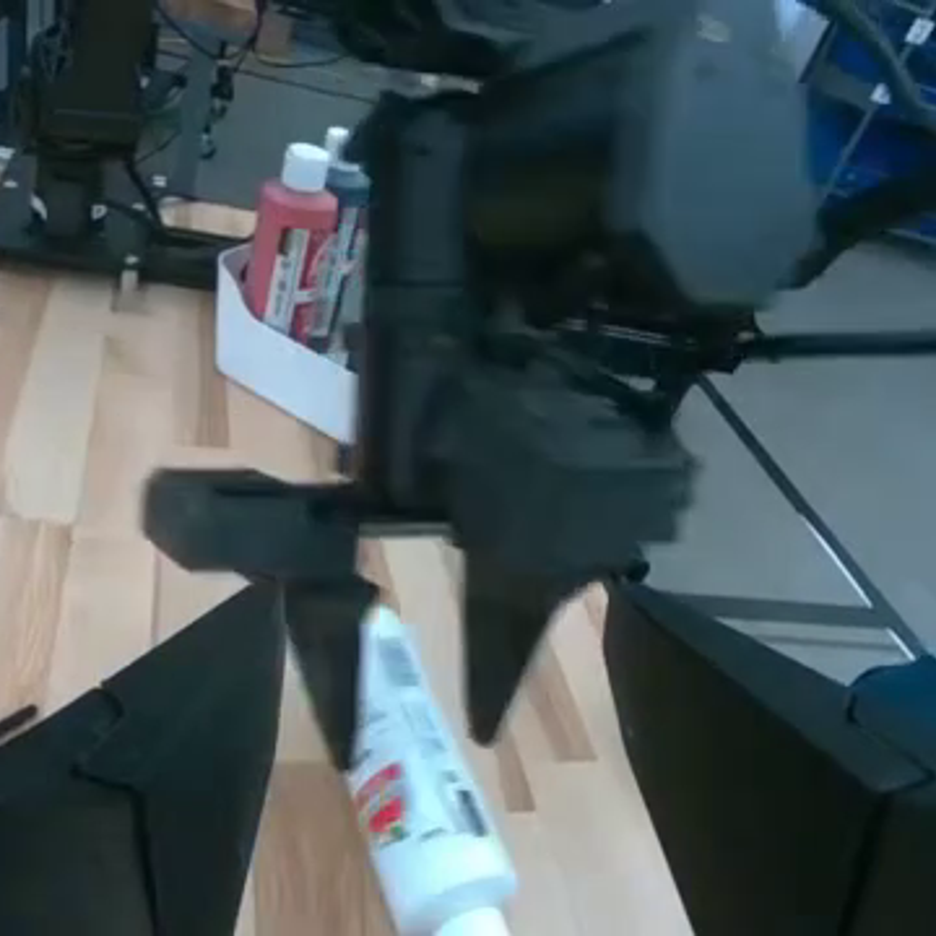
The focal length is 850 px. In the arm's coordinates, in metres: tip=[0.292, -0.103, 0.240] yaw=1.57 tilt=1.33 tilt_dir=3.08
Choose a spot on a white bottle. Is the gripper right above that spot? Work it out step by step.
White bottle: at (422, 815)
Going straight down, the gripper lands: below the image
Offset right in the image ~ 0.055 m
Offset up in the image ~ 0.116 m
Image right, in the arm's axes = (cos(yaw), sin(yaw)) = (cos(1.57), sin(1.57)) = (0.001, 1.000)
Image up, in the arm's axes = (-sin(yaw), cos(yaw)) = (-1.000, 0.001)
Move = offset right * image right + offset up * image up = 0.055 * (0.001, 1.000) + 0.116 * (-1.000, 0.001) = (-0.116, 0.055) m
Goal = tip + move = (0.292, -0.103) + (-0.116, 0.055) = (0.176, -0.048) m
Distance to move = sqrt((-0.116)**2 + 0.055**2) = 0.128 m
Lined up (within 0.02 m)? 0.128 >= 0.02, so no
